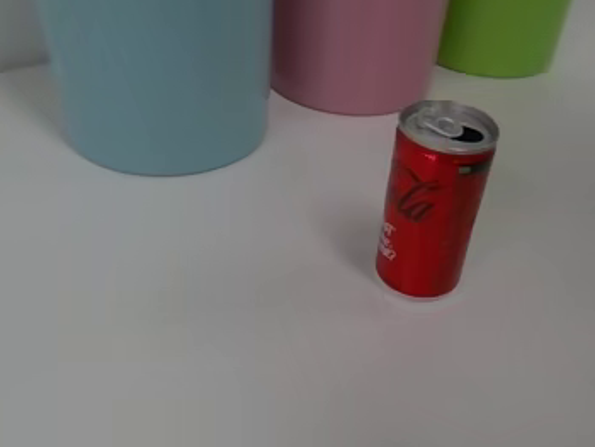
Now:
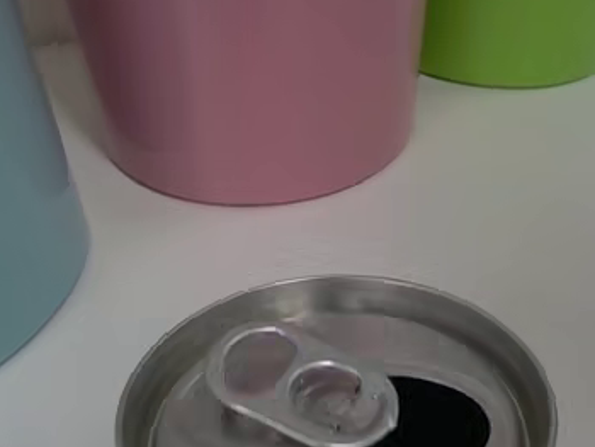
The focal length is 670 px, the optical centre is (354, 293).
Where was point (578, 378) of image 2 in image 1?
[497, 192]
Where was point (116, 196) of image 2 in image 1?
[275, 104]
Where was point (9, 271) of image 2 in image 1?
[251, 116]
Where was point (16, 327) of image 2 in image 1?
[246, 144]
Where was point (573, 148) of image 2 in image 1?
[516, 108]
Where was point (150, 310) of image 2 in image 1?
[301, 150]
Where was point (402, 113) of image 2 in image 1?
[425, 78]
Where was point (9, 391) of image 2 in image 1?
[242, 171]
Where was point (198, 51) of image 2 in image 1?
[336, 32]
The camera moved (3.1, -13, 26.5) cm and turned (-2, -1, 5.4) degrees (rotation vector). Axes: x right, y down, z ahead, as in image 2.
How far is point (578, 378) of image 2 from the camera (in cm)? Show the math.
Same point in image 1: (497, 192)
Lens distortion: small
With the camera's turn undone = (497, 192) rotated by (2, 1, -5.4) degrees = (499, 154)
Disparity in y = 154 - 378 = -224 px
Pixels from centre = 154 - 293 = -139 px
Depth = (focal length * move down - pixels from centre * move ahead) / disparity = (670 * (-13) - (-139) * 26.5) / (-224) = (-8710 - (-3683.5)) / (-224) = -5026.5 / (-224) = 22.4 cm
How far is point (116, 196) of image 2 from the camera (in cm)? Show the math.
Same point in image 1: (275, 104)
Lens distortion: small
With the camera's turn undone = (275, 104) rotated by (2, 1, -5.4) degrees = (267, 87)
Disparity in x = 267 - 116 = 151 px
Pixels from centre = 267 - 354 = -87 px
Depth = (focal length * move right - pixels from centre * move ahead) / disparity = (670 * 3.1 - (-87) * 26.5) / 151 = (2077 - (-2305.5)) / 151 = 4382.5 / 151 = 29.0 cm
